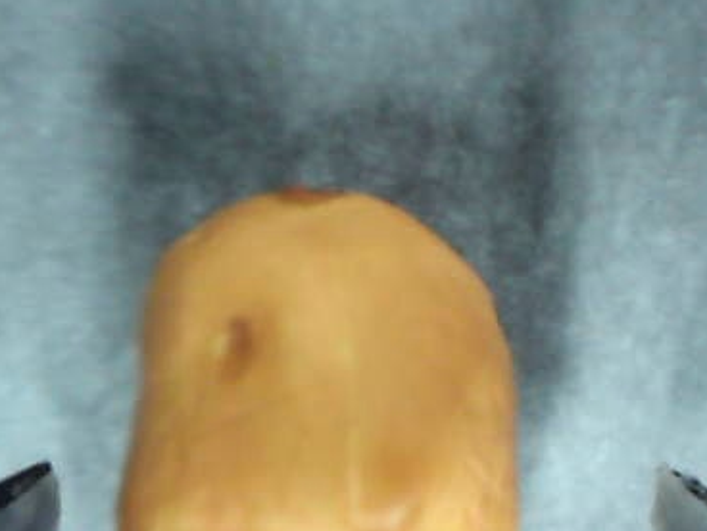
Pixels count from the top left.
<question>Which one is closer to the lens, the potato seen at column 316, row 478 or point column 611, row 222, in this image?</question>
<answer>potato seen at column 316, row 478</answer>
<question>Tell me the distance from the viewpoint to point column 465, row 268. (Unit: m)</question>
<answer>0.124</answer>
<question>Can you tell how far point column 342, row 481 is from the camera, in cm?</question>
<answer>9.9</answer>
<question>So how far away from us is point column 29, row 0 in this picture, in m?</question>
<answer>0.146</answer>
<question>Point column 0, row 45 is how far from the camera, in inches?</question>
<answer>5.8</answer>
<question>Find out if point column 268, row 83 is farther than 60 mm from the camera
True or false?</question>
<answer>True</answer>
